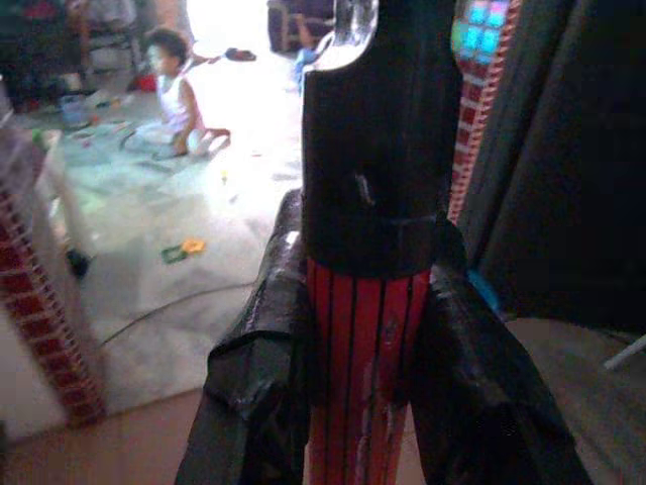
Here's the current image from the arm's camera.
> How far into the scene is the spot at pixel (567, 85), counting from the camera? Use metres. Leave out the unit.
0.837
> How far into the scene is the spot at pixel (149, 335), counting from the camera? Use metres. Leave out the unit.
1.052
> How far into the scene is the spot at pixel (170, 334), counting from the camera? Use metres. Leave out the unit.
1.060
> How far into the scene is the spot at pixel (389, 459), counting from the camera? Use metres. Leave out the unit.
0.085
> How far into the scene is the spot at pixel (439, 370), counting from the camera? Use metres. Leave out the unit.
0.062
